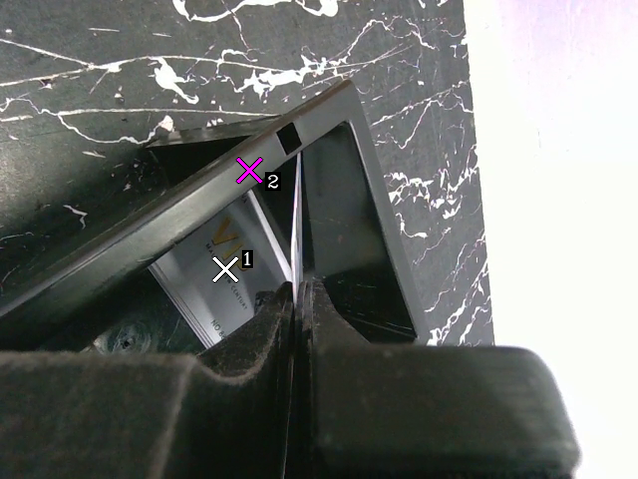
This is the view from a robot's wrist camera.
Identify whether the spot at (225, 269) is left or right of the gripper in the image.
left
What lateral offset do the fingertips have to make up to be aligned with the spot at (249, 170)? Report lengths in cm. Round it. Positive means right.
-1
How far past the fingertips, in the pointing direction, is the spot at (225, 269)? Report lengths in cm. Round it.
2
